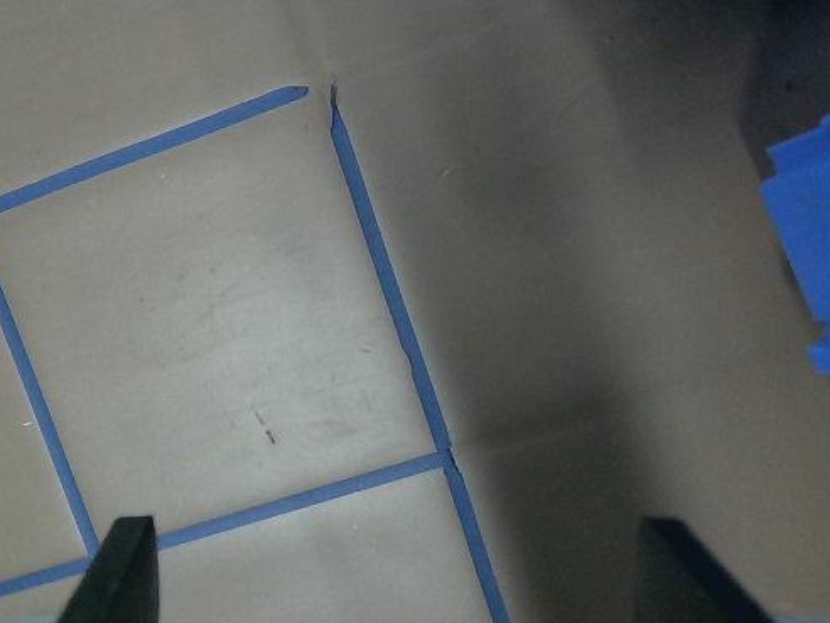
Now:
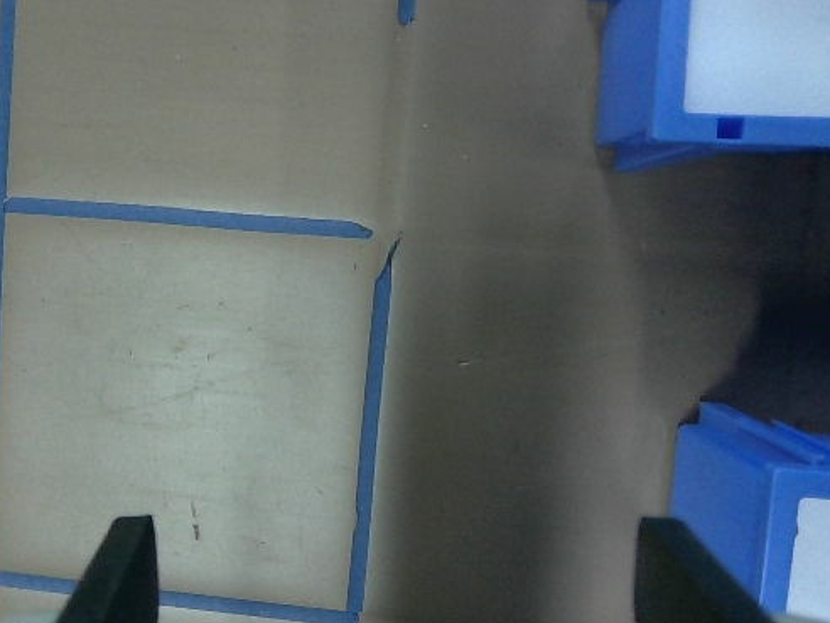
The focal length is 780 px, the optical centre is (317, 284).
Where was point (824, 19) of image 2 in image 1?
out of view
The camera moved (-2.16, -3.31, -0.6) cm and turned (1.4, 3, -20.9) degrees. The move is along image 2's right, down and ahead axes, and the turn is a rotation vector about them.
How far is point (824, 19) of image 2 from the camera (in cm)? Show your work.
In image 1: out of view, so can't triangulate
Depth by eye ≈ 39.2 cm
